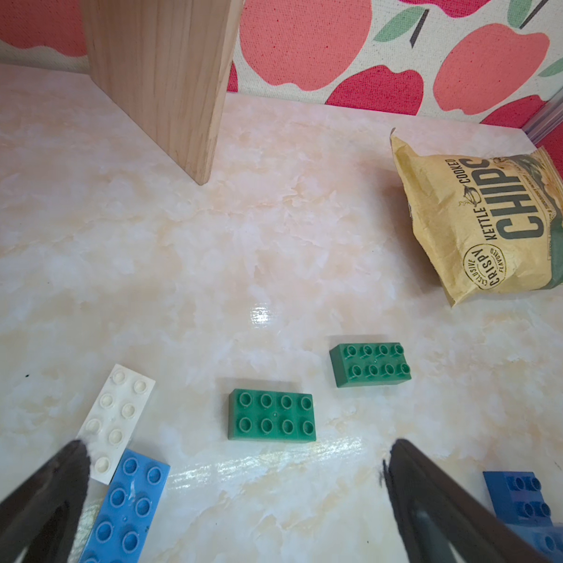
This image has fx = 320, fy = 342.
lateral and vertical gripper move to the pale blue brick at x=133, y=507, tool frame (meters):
left: 0.065 / down: 0.115
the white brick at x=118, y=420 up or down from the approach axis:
down
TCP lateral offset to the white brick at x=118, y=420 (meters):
left: 0.082
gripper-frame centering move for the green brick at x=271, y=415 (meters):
right: 0.022 / down: 0.106
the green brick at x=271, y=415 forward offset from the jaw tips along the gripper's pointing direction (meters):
0.103
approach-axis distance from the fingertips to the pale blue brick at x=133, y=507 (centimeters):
4.8
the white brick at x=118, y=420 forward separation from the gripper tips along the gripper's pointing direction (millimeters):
85
